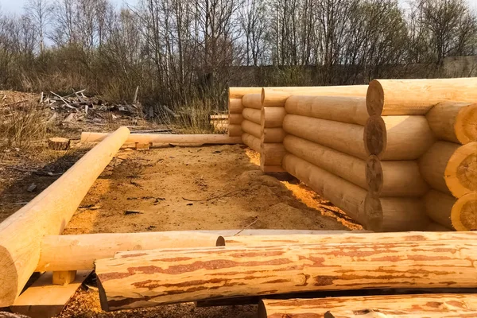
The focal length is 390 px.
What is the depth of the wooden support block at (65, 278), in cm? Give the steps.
Edges: (52, 278), (75, 277)
Actual span ≈ 17.4 cm
Span in the image = √((75 − 52)² + (278 − 277)²) = 23 px
Distance = focal length × actual span / span in the image = 390 × 17.4 / 23 = 295.0 cm
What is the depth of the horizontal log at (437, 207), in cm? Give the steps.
Edges: (440, 191), (440, 224)
Actual span ≈ 27.6 cm
Span in the image = 224 − 191 = 33 px
Distance = focal length × actual span / span in the image = 390 × 27.6 / 33 = 326.2 cm
